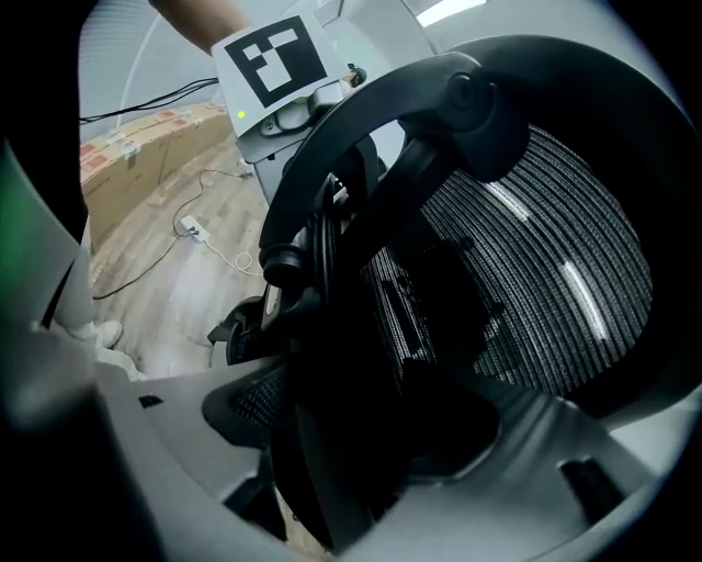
What is the range offset of point [215, 229] behind point [210, 284]?
A) 696 mm
B) 173 mm
C) 86 mm
D) 347 mm
-> B)
What is the range offset of point [217, 202] behind point [217, 305]?
A) 170 mm
B) 285 mm
-> B)
What is the range offset of point [222, 152] behind point [258, 277]?
A) 336 mm
B) 216 mm
C) 139 mm
-> B)
Say the depth of point [236, 246].
A) 1138 mm
B) 1876 mm
C) 418 mm
D) 690 mm
-> A)
